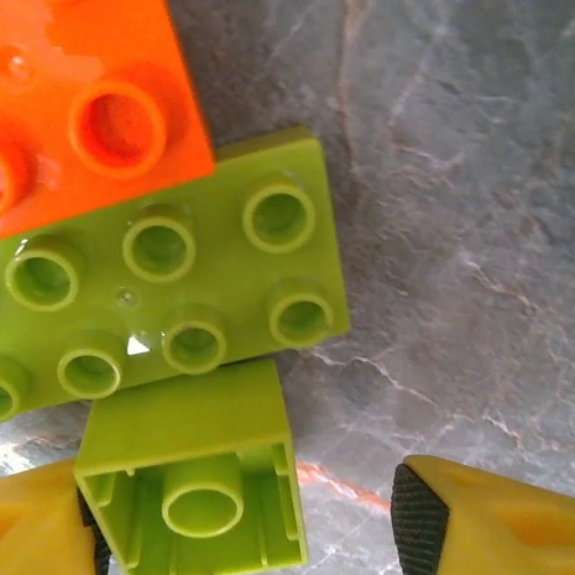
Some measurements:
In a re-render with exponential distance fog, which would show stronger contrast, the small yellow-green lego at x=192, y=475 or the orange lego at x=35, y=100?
the orange lego

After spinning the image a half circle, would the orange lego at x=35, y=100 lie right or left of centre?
right

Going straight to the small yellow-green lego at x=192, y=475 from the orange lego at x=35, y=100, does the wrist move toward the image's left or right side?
right

